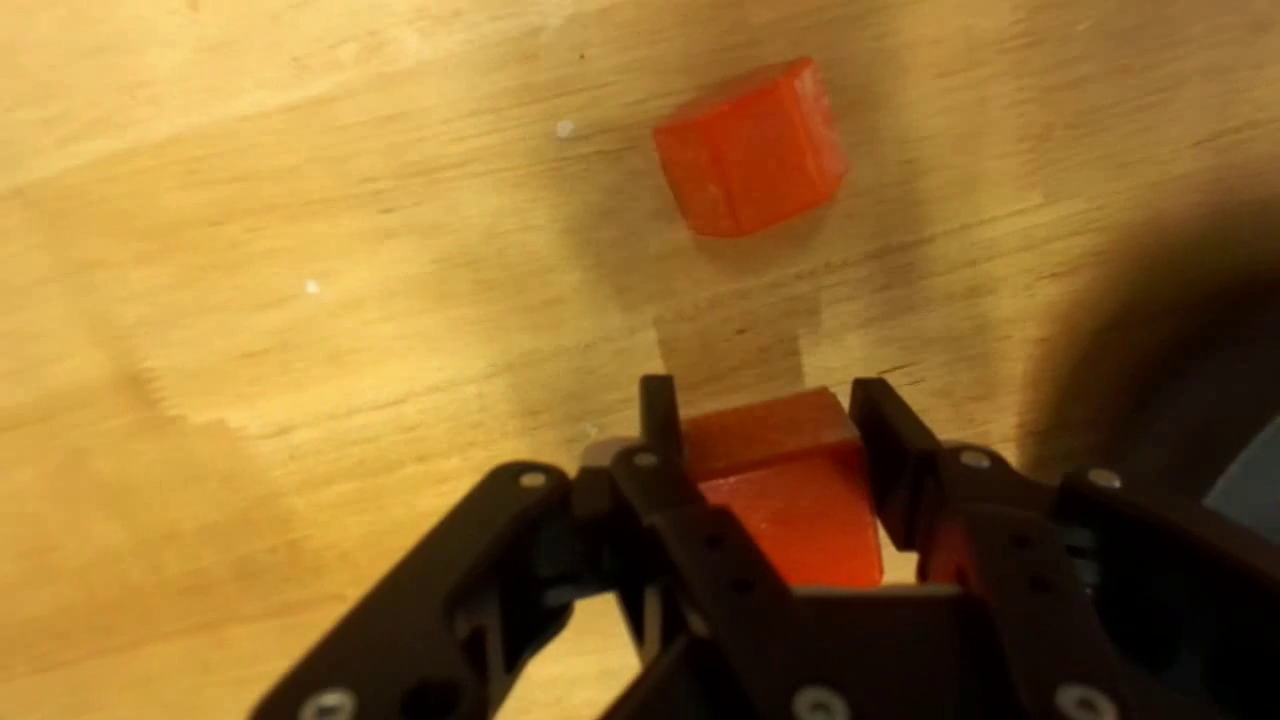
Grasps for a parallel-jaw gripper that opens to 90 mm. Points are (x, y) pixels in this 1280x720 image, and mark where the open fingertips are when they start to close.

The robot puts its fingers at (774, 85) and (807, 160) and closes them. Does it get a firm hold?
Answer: No

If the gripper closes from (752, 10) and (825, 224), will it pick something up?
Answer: Yes

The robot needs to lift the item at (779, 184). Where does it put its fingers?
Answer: [[703, 44], [777, 237]]

